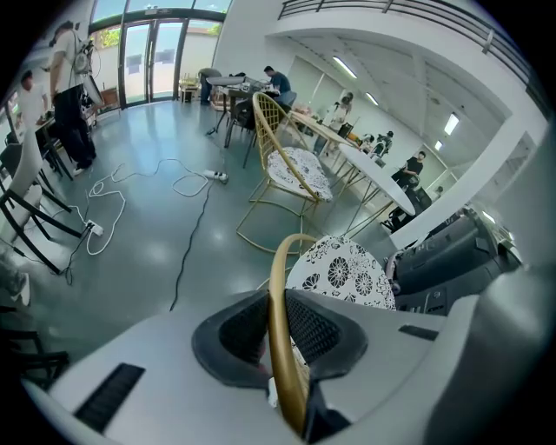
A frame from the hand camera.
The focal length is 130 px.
Give me the depth of the surface at 186,266. [centimeters] Digits only. 63.0
Work out which of the surface at 199,251 and the surface at 216,226 is closer to the camera. surface at 199,251
Camera distance of the surface at 241,195 in centimeters? Digits only. 105.5
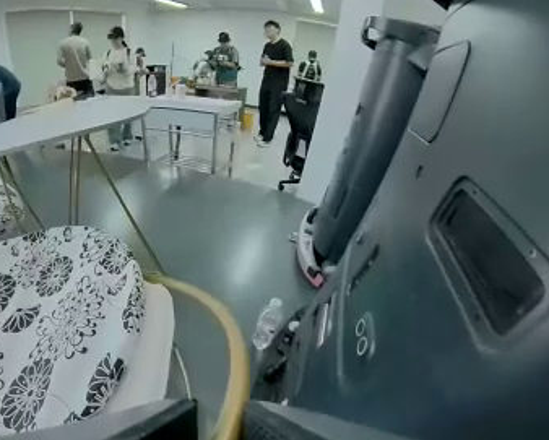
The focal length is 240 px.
Give me the depth of the surface at 95,297. [centimeters] Digits only. 26.7
Work out which of the surface at 56,358 and the surface at 359,439 is closer to the camera. surface at 359,439
Camera distance of the surface at 414,83 in centimeters? Digits only. 28.0
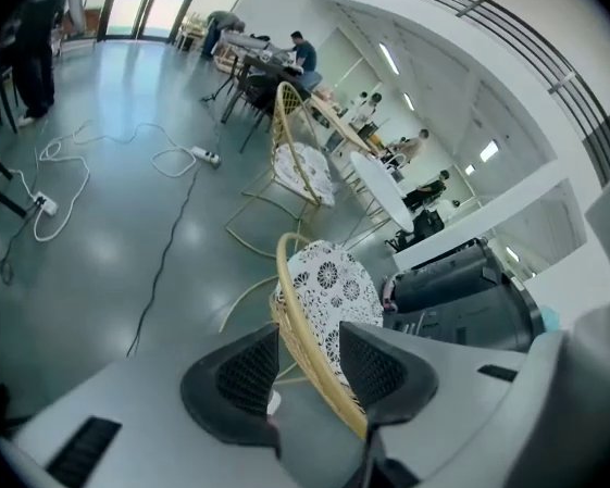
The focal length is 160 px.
Give me the depth of the surface at 262,157. [centimeters] Digits only. 139.2
Work out which of the surface at 262,287 and the surface at 369,103 is closer to the camera. surface at 262,287
Camera distance of the surface at 241,144 in centimeters? Digits only. 131.7
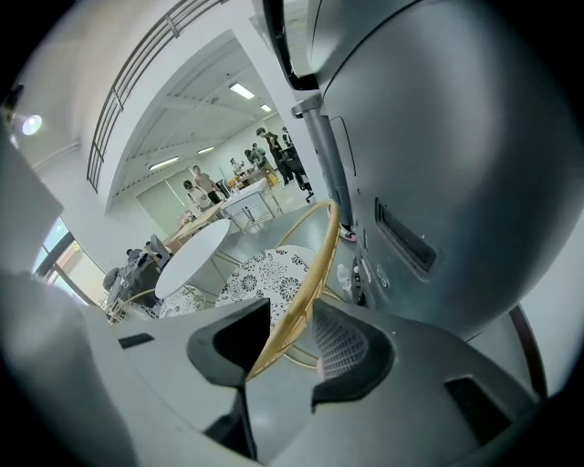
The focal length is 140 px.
Give me the depth of the surface at 288,277. [centimeters] Digits only. 45.0
Work out which of the surface at 280,316 and the surface at 249,264 is closer to the camera. surface at 280,316
Camera distance of the surface at 188,275 in centimeters? Digits only. 41.8
